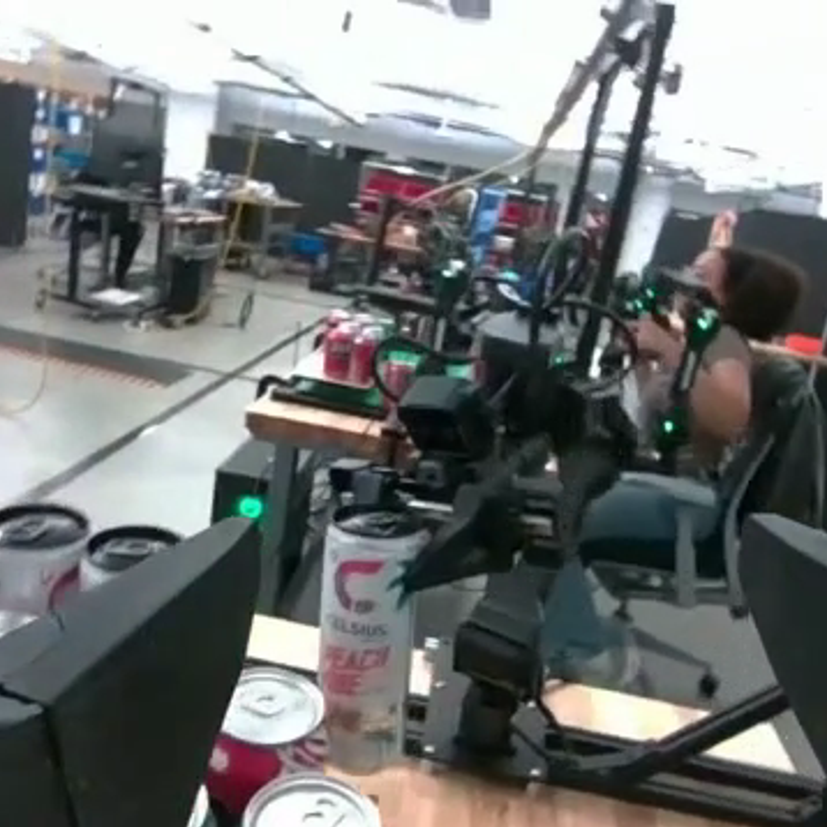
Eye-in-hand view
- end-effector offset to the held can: Left 5.4 centimeters / down 21.2 centimeters / forward 27.0 centimeters
